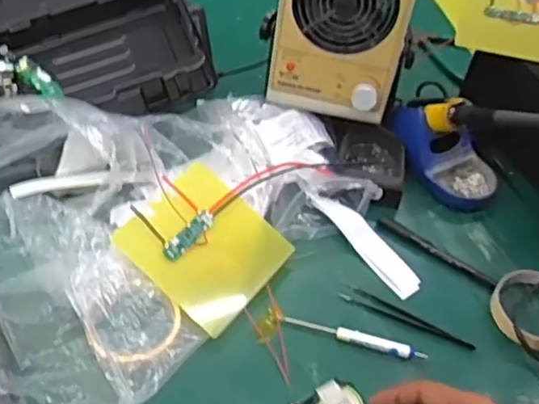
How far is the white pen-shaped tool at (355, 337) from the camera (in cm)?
61.9
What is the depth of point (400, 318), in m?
0.64
